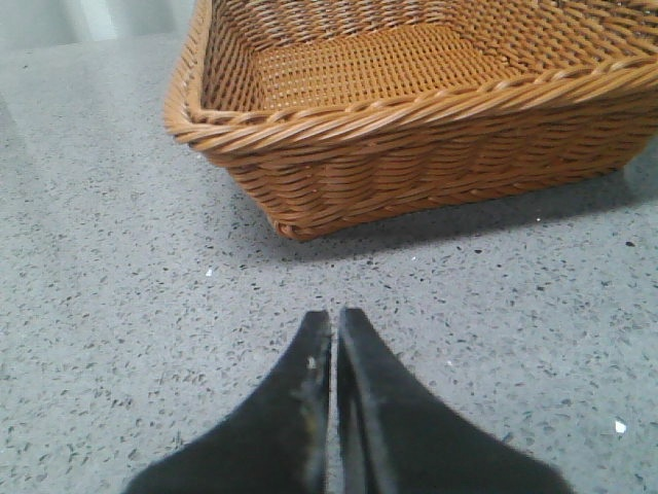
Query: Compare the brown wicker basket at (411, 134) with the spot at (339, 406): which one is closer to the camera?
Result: spot at (339, 406)
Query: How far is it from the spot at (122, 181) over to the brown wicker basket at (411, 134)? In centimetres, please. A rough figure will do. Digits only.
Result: 18
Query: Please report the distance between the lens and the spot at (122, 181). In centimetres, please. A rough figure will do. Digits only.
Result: 29
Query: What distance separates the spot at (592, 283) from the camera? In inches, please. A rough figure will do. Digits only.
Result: 7
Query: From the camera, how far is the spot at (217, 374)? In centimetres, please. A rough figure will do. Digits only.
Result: 17
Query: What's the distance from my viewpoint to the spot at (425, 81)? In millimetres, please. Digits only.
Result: 337
